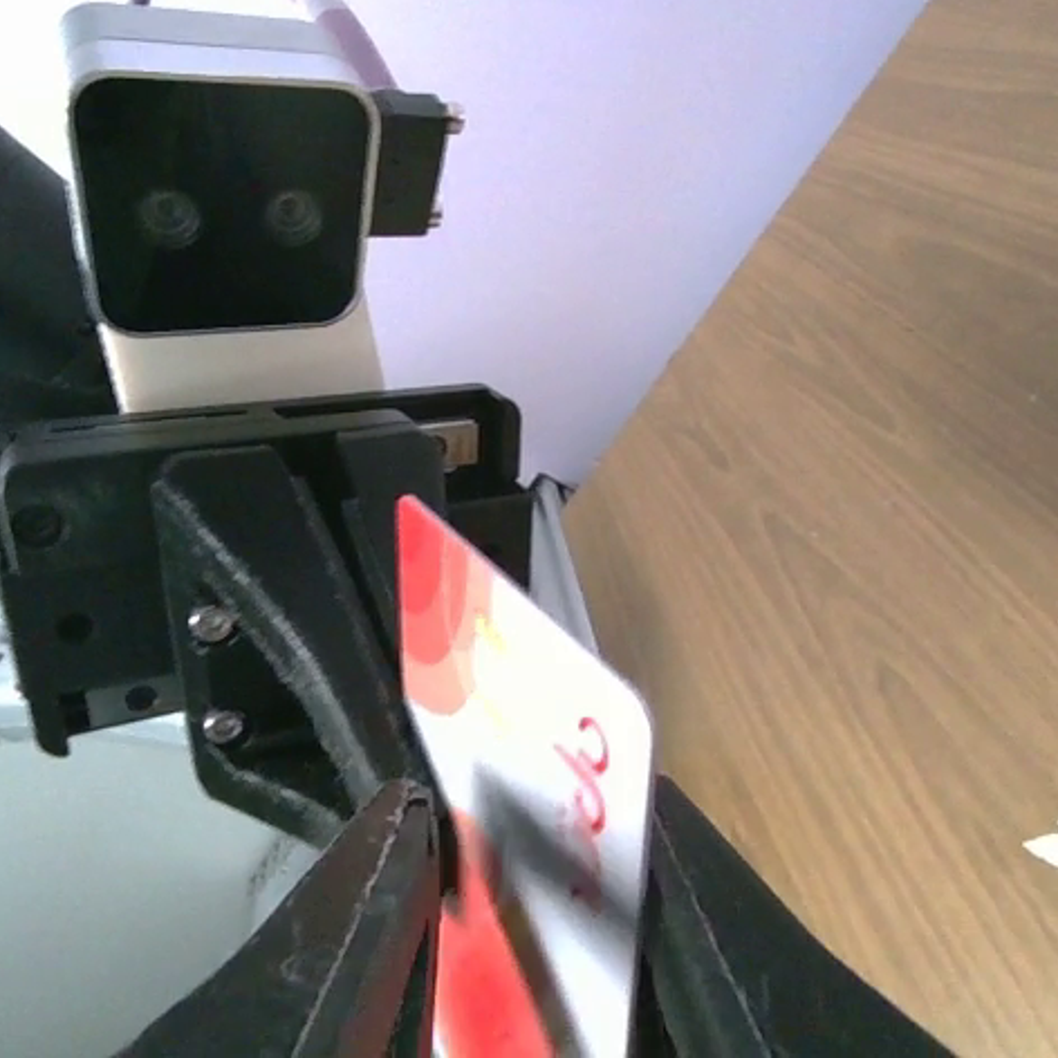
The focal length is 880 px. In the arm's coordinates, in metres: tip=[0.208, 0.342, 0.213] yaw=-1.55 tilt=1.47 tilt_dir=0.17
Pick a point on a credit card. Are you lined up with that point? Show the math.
Credit card: pixel (532, 756)
Going straight down, the gripper lands: right of the image
Offset right in the image ≈ 0.015 m (measured in the arm's xy plane; from this camera angle, the point appears left of the landing spot)
Offset up in the image ≈ -0.004 m
Image right, in the arm's axes = (cos(yaw), sin(yaw)) = (cos(-1.55), sin(-1.55)) = (0.021, -1.000)
Image up, in the arm's axes = (-sin(yaw), cos(yaw)) = (1.000, 0.021)
Move = offset right * image right + offset up * image up = 0.015 * (0.021, -1.000) + (-0.004) * (1.000, 0.021) = (-0.004, -0.015) m
Goal = tip + move = (0.208, 0.342) + (-0.004, -0.015) = (0.204, 0.327) m
Length of the move = sqrt((-0.004)^2 + (-0.015)^2) = 0.016 m
Lined up (within 0.02 m)? 0.016 < 0.02, so yes
